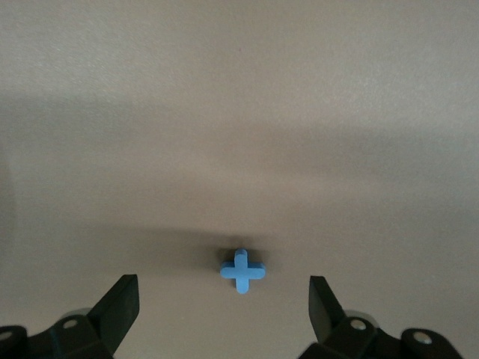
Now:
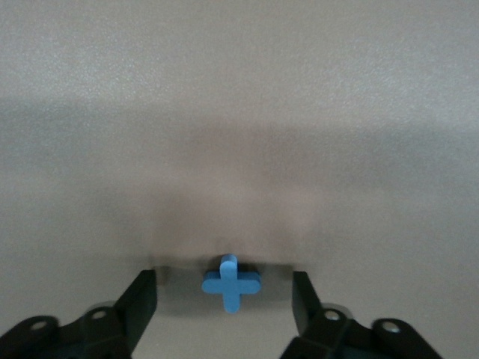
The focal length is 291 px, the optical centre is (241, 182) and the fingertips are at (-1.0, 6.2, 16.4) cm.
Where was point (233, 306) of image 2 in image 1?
[244, 288]
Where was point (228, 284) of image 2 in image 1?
[240, 271]
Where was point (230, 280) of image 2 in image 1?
[241, 269]
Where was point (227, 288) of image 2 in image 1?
[239, 274]
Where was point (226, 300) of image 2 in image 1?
[238, 283]
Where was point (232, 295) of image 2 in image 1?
[243, 279]
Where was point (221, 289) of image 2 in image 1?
[234, 275]
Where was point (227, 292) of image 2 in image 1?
[238, 277]
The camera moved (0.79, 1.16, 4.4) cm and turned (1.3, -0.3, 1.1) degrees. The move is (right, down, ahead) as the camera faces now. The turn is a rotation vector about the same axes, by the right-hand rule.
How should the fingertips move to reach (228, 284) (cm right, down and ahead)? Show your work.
Match in image 1: (240, 271)
Lens distortion: small
With the camera's turn undone = (240, 271) rotated by (-1.3, 0.3, -1.1) degrees = (243, 278)
Disparity in x = 243 - 228 = 15 px
Pixels from centre = 243 - 241 = 2 px
Depth = (focal length * move right - pixels from centre * move ahead) / disparity = (291 * 0.79 - 2 * 4.4) / 15 = (229.89 - 8.8) / 15 = 221.09 / 15 = 14.7 cm
Right of the camera = (x - centre x) * depth / focal length = (228 - 241) * 14.7 / 291 = -0.7 cm
Down from the camera = (y - centre y) * depth / focal length = (284 - 182) * 14.7 / 291 = 5.2 cm
From the fingertips = (right, down, depth) - fingertips = (-0.7, 5.2, 14.7) - (-1.0, 6.2, 16.4) = (0.3, -1.0, -1.7) cm
Is that point where the fingertips would close? maybe
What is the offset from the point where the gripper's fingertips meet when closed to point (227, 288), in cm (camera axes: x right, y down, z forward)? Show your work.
Match in image 1: (239, 274)
Lens distortion: small
With the camera's turn undone = (239, 274) rotated by (-1.3, 0.3, -1.1) degrees = (242, 281)
Disparity in x = 242 - 227 = 15 px
Pixels from centre = 242 - 241 = 1 px
Depth = (focal length * move right - pixels from centre * move ahead) / disparity = (291 * 0.79 - 1 * 4.4) / 15 = (229.89 - 4.4) / 15 = 225.49 / 15 = 15.0 cm
Right of the camera = (x - centre x) * depth / focal length = (227 - 241) * 15.0 / 291 = -0.7 cm
Down from the camera = (y - centre y) * depth / focal length = (288 - 182) * 15.0 / 291 = 5.5 cm
From the fingertips = (right, down, depth) - fingertips = (-0.7, 5.5, 15.0) - (-1.0, 6.2, 16.4) = (0.3, -0.7, -1.4) cm
Is that point where the fingertips would close? yes
